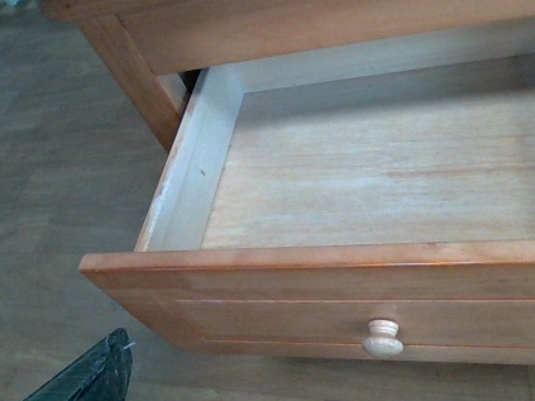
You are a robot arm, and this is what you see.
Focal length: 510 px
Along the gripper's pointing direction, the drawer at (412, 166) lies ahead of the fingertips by 12.4 in.
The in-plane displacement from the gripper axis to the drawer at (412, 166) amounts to 3.8 in right and 3.8 in down.
